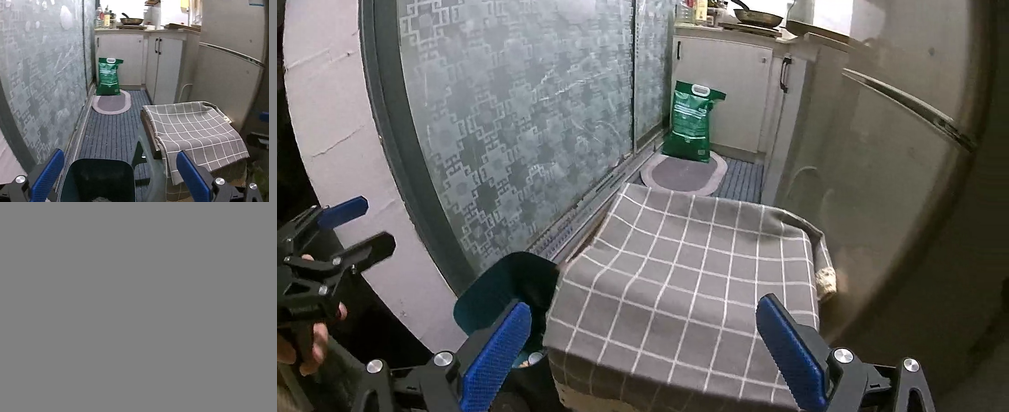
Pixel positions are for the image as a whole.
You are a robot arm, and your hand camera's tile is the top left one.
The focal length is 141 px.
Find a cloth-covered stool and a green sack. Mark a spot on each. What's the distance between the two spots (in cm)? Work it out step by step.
Cloth-covered stool: at (196, 133), depth ~ 34.4 cm
Green sack: at (108, 77), depth ~ 149.6 cm
Gap in the image plane ~ 53.7 cm
Depth gap = 149.6 - 34.4 = 115.2 cm
Distance = sqrt(gap in the image plane**2 + depth gap**2) = sqrt(53.7**2 + 115.2**2) = 127.1 cm
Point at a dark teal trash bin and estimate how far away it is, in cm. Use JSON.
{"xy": [97, 188], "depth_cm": 55.7}
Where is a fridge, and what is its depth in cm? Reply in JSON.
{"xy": [232, 50], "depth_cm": 33.6}
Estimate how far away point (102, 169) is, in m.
0.49
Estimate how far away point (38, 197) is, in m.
0.06
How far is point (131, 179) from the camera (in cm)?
43.5
